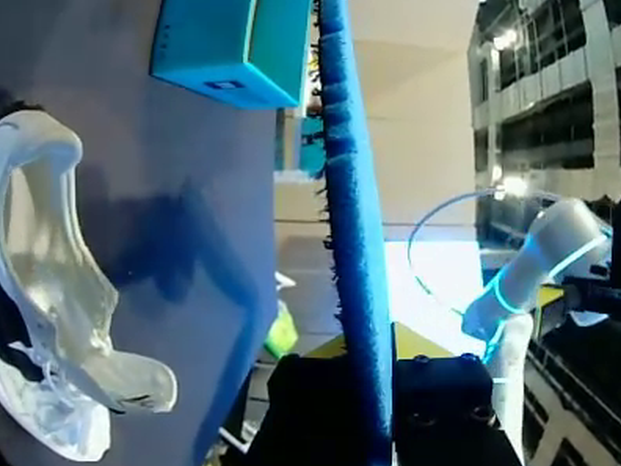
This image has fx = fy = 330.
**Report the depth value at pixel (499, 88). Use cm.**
535.7 cm

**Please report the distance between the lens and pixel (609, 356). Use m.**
2.879 m

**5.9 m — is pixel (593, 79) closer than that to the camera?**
yes

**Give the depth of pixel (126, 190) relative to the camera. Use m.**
0.363 m

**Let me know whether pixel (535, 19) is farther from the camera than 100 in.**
yes

